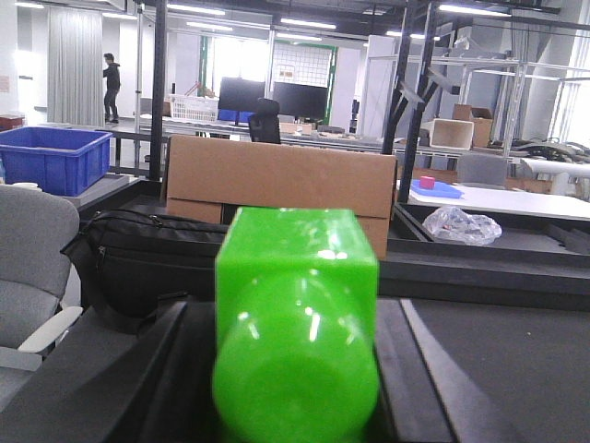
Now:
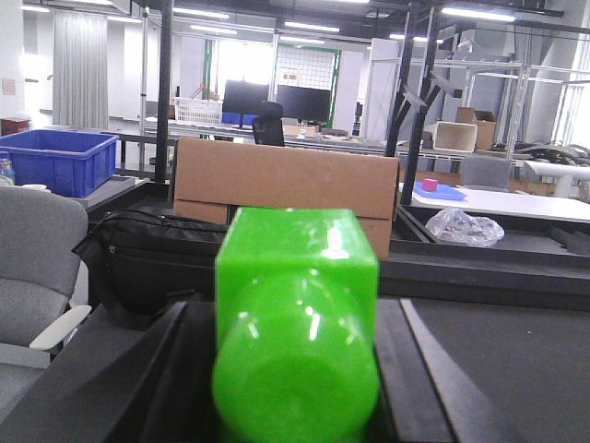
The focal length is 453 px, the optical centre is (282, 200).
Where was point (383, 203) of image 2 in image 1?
[380, 201]
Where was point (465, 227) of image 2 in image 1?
[462, 225]
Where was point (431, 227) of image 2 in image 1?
[429, 225]
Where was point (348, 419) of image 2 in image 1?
moved
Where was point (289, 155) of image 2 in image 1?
[285, 153]
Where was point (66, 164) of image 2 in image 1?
[58, 162]
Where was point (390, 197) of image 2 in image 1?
[387, 196]
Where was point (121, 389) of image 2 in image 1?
on the gripper
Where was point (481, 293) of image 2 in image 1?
[480, 293]
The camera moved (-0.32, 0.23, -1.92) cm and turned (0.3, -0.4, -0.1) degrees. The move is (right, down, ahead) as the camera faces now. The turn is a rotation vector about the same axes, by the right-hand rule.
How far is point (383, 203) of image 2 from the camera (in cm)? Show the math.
Match in image 1: (380, 201)
Lens distortion: small
Corrected for the turn = (380, 201) rotated by (-0.3, 0.4, 0.1) degrees = (383, 204)
Parallax in y = 204 - 203 = 1 px, too small to triangulate
Depth ≈ 96.8 cm
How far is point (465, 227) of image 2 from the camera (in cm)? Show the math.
Match in image 1: (462, 225)
Lens distortion: small
Corrected for the turn = (462, 225) rotated by (-0.3, 0.4, 0.1) degrees = (466, 228)
Parallax in x = 466 - 465 = 1 px, too small to triangulate
Depth ≈ 146.6 cm
